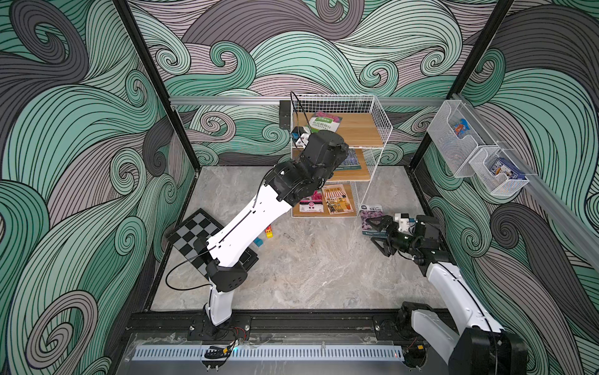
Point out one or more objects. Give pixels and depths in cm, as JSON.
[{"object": "black base rail", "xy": [251, 326], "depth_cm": 75.6}, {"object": "blue red item in bin", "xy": [461, 127], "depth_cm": 84.4}, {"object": "blue packet in bin", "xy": [500, 166], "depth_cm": 68.1}]
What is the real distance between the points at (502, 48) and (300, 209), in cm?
91.1
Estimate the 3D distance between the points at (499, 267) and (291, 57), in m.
1.035
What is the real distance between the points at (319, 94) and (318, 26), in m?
0.249
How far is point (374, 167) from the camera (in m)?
0.803
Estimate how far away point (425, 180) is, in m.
1.178
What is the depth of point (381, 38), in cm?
81.6
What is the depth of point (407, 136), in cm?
114.2
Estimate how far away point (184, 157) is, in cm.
116.6
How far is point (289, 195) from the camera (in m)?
0.435
